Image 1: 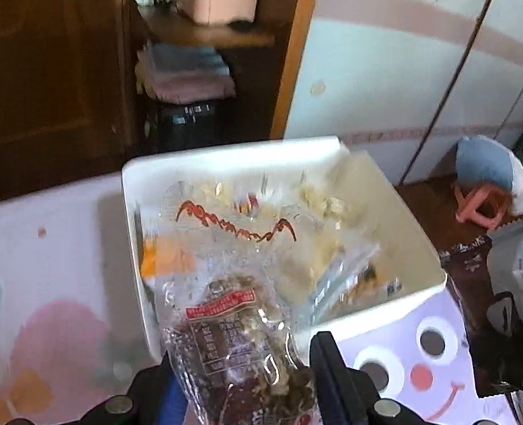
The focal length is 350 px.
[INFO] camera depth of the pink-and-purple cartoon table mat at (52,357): 30.3 cm
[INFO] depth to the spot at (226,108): 118.7 cm
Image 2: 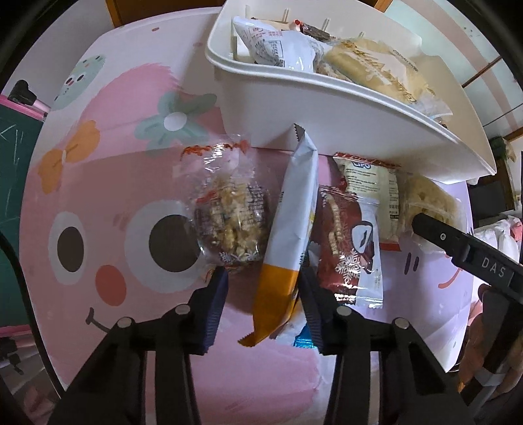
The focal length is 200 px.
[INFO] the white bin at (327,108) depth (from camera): 9.0 cm
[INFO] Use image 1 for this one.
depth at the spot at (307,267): 36.6 cm
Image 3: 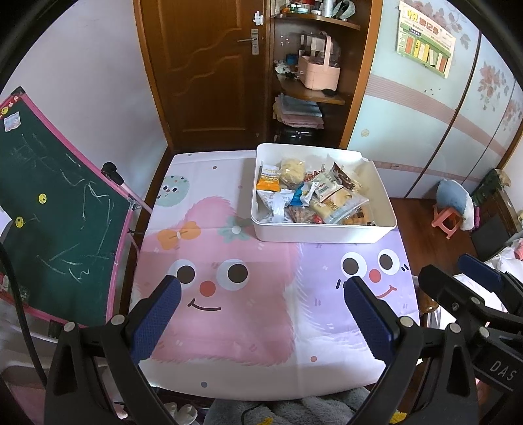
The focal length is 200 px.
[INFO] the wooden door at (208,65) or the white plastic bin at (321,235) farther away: the wooden door
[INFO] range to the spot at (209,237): 45.0 cm
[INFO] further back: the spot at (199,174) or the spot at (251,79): the spot at (251,79)
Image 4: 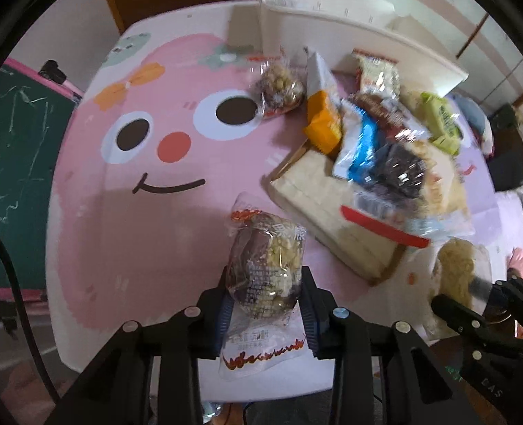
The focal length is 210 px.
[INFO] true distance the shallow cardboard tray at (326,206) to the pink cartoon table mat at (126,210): 16.9 cm
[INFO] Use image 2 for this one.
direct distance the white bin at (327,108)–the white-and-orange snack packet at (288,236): 7.2 cm
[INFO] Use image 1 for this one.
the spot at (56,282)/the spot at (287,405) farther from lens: the spot at (56,282)
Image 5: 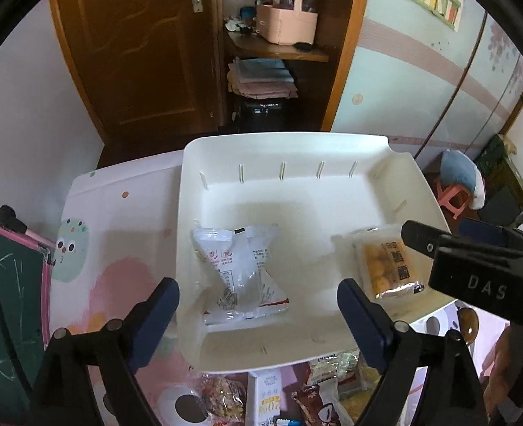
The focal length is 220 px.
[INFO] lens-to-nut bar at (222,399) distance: 15.5 cm
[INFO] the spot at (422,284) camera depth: 20.7 cm
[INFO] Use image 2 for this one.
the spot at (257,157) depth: 15.2 cm
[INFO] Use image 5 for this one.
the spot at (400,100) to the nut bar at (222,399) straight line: 111.4 cm
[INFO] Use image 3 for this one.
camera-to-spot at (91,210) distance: 47.9 cm
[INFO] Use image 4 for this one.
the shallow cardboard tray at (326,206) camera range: 15.4 cm
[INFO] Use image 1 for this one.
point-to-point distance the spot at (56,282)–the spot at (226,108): 94.4 cm
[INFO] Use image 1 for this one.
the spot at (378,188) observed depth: 44.3 cm
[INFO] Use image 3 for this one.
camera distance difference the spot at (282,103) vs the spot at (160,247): 72.0 cm
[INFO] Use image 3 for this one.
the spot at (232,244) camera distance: 44.1 cm
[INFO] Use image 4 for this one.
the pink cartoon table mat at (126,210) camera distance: 16.1 cm
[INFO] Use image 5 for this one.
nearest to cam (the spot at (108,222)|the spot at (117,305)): the spot at (117,305)
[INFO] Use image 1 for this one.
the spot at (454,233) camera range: 153.7 cm
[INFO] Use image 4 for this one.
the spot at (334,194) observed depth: 15.7 cm
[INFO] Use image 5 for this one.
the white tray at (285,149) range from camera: 28.0 cm
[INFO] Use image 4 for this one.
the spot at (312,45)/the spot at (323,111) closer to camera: the spot at (323,111)
